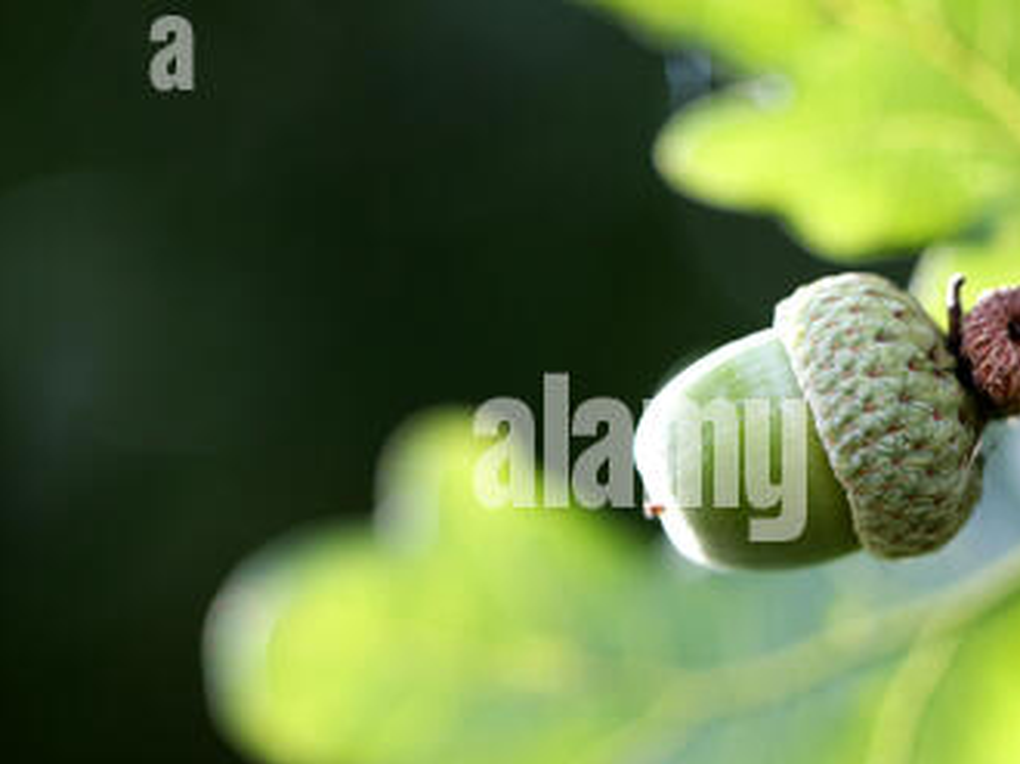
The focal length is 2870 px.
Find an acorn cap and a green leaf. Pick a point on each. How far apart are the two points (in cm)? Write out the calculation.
Acorn cap: at (885, 409), depth ~ 18.4 cm
Green leaf: at (690, 709), depth ~ 23.1 cm
Gap in the image plane ~ 2.6 cm
Depth gap = 23.1 - 18.4 = 4.7 cm
Straight-line distance = sqrt(gap in the image plane**2 + depth gap**2) = sqrt(2.6**2 + 4.7**2) = 5.4 cm
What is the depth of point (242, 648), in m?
0.23
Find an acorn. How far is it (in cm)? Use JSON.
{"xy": [848, 422], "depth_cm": 18.7}
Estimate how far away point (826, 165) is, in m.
0.23
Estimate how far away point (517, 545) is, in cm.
23.7
